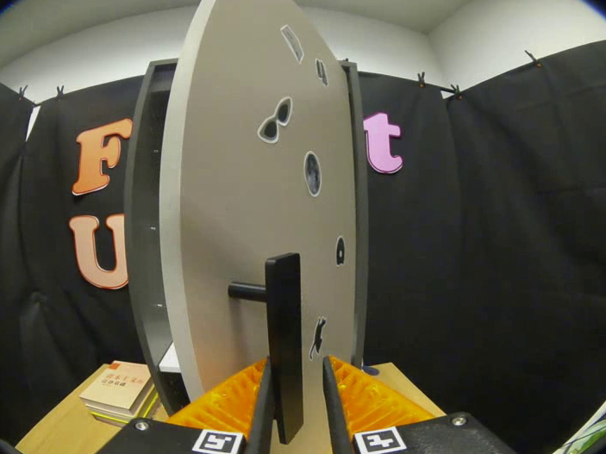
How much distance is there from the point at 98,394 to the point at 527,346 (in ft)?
4.462

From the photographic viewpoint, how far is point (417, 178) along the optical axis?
109.5 cm

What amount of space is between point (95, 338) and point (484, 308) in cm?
154.8

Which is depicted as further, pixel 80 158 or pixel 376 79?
pixel 376 79

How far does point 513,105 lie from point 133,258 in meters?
1.343

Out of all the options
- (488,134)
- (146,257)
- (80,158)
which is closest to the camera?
(146,257)

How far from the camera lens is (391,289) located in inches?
41.31

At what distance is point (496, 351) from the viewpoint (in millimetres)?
832

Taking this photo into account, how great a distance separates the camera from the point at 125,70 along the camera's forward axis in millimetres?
905

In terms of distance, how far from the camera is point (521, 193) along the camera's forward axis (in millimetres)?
829

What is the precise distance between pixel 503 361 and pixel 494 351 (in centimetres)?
7.3

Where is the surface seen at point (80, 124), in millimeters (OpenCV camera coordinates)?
(-889, -493, 801)

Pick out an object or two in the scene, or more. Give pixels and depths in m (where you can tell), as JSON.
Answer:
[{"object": "wooden table", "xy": [58, 441]}, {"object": "dark-framed shoe cabinet", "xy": [144, 221], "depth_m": 0.423}, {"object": "shoe cabinet door", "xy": [253, 206]}]

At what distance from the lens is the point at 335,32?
1.147 m

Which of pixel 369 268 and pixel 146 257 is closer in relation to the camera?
pixel 146 257

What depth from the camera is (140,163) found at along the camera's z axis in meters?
0.397

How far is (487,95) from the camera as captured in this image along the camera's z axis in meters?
0.931

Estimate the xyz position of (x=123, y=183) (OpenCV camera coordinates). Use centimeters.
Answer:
(-61.4, -17.9, 82.4)
